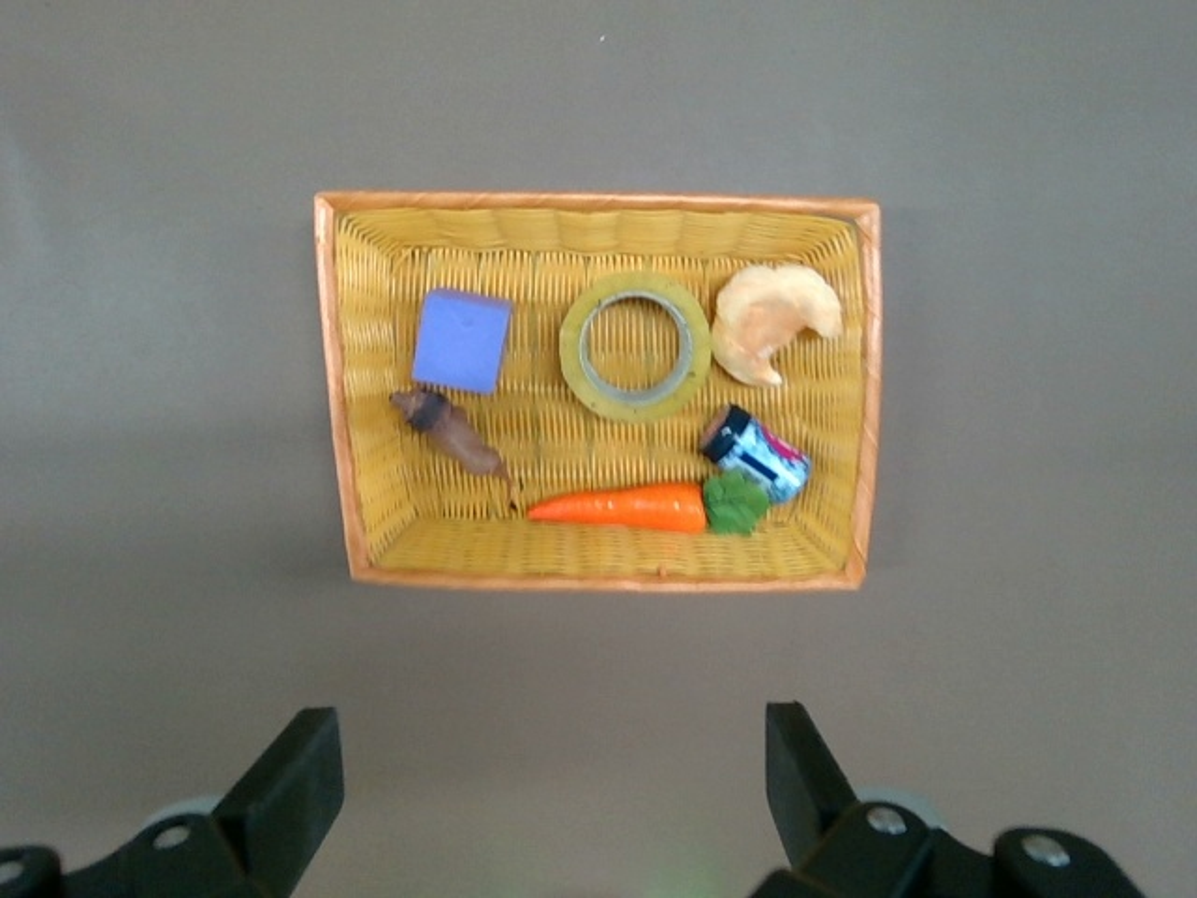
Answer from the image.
Q: If the robot must push one through a tight opening, which is the safer choice, the basket at (434,524) or the tape at (608,401)?
A: the tape
Q: Which of the basket at (434,524) or the tape at (608,401) would need the larger backdrop to be photographed in full?
A: the basket
